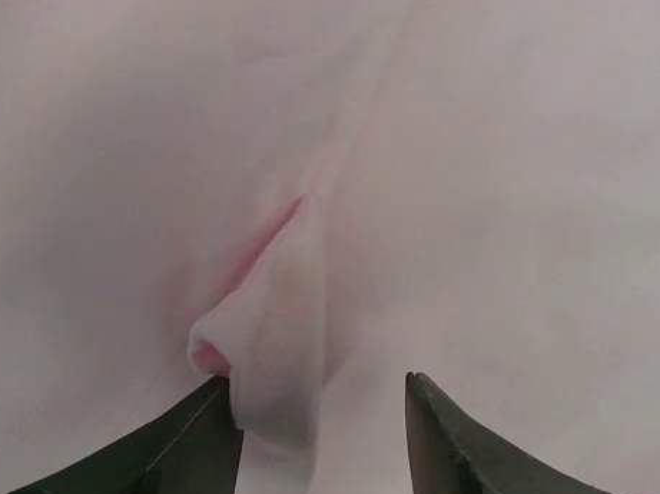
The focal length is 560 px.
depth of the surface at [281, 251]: 5.9 in.
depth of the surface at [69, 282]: 5.9 in.
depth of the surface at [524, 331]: 7.3 in.
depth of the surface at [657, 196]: 7.1 in.
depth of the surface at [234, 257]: 6.2 in.
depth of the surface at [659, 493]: 9.0 in.
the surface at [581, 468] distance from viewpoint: 8.4 in.
